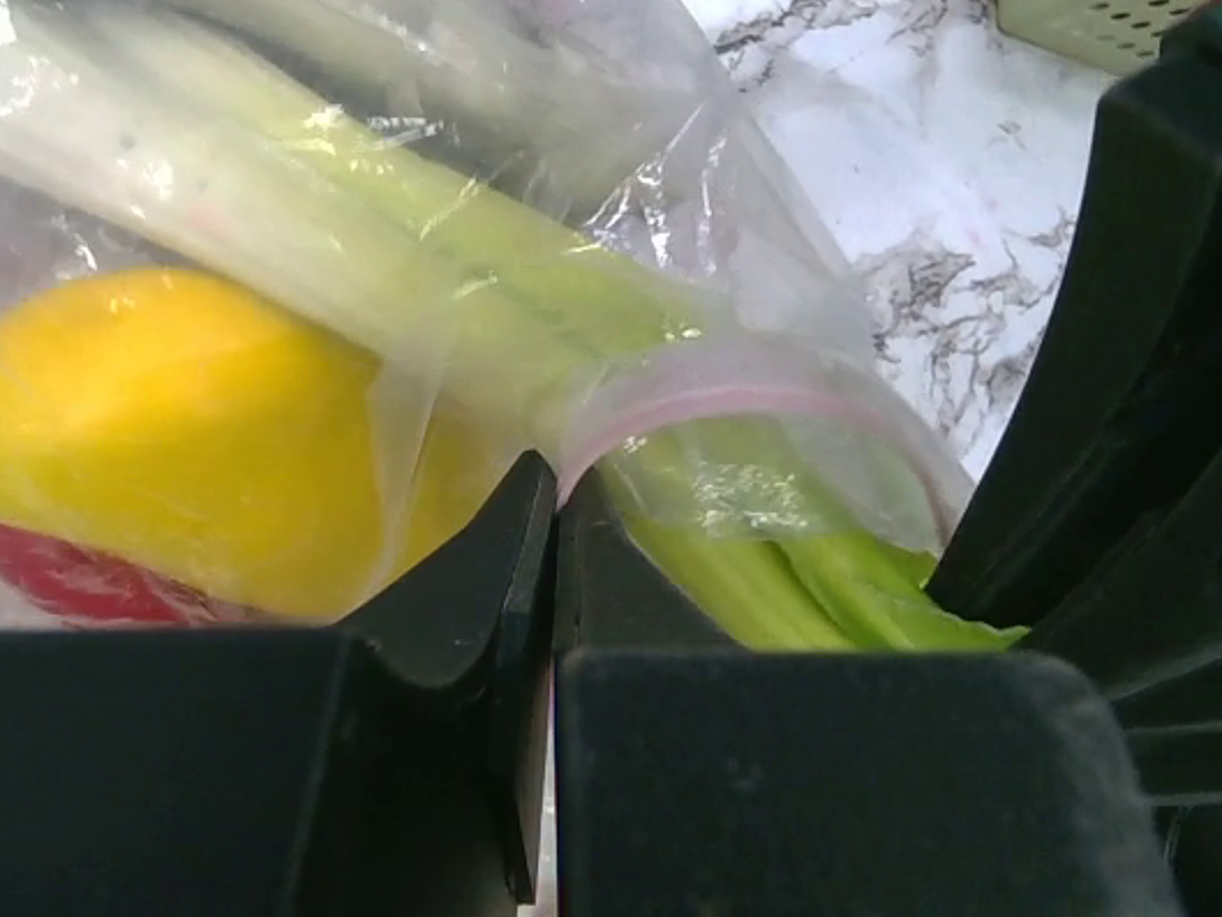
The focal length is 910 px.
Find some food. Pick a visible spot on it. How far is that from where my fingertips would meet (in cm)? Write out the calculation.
Where the fingertips would meet: pixel (554, 488), depth ~ 14.9 cm
Food: pixel (148, 414), depth ~ 17.1 cm
Forward = object depth - fingertip depth = 17.1 - 14.9 = 2.2 cm
Right of the fingertips ~ -7.8 cm
Down from the fingertips ~ -1.1 cm
Straight-line distance = sqrt(forward**2 + right**2 + down**2) = sqrt(2.2**2 + (-7.8)**2 + (-1.1)**2) = 8.2 cm
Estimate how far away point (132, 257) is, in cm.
18.4
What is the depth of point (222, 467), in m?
0.177
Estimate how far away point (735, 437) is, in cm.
14.4
